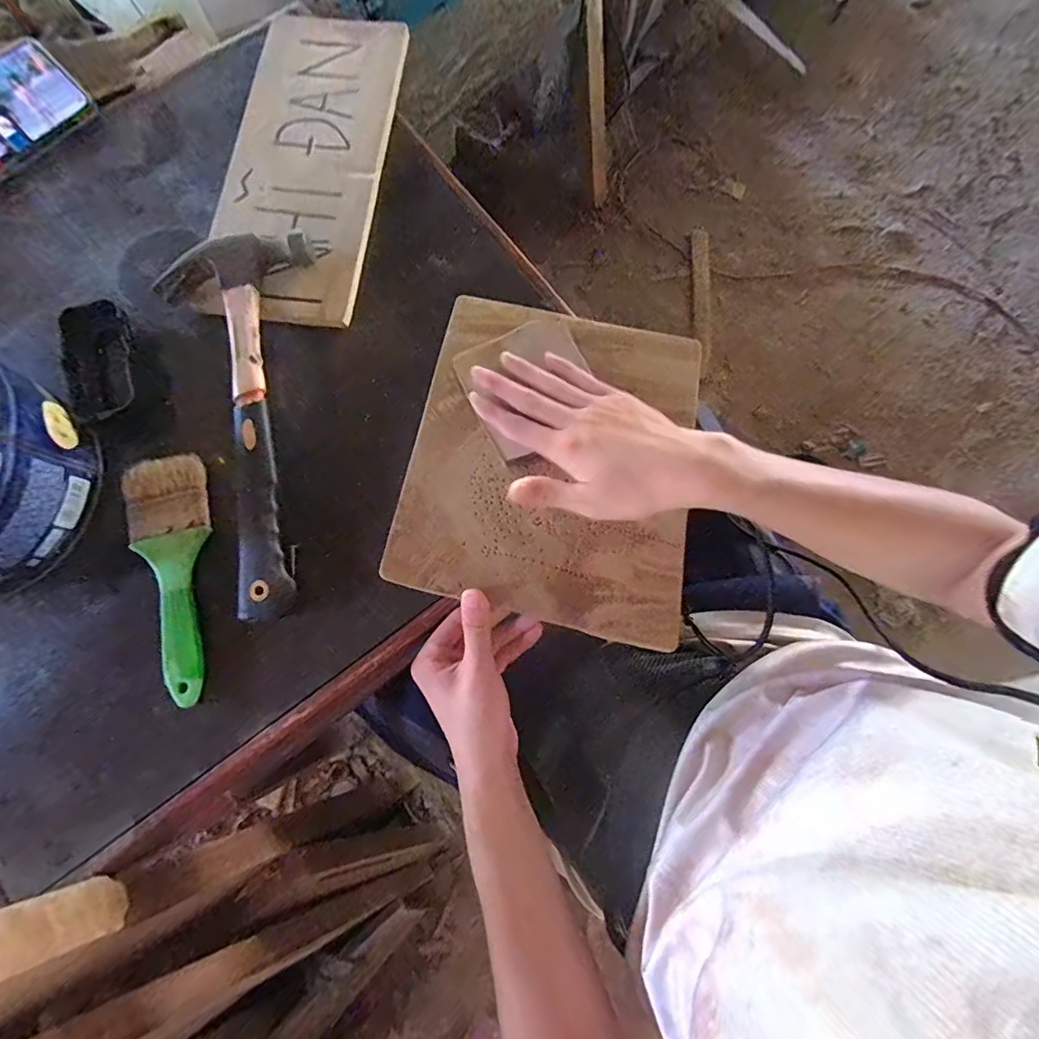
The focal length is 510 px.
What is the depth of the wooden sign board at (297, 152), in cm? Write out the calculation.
Endpoints: (336, 19), (273, 322)
Real size ≈ 29.8 cm
Apparent size = √((336 − 273)² + (322 − 19)²) = 309 px
Distance = focal length × real size / apparent size = 510 × 29.8 / 309 = 49.2 cm
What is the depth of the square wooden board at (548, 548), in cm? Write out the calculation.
Endpoints: (589, 320), (526, 616)
Real size ≈ 24.7 cm
Apparent size = √((589 − 526)² + (616 − 320)²) = 303 px
Distance = focal length × real size / apparent size = 510 × 24.7 / 303 = 41.6 cm
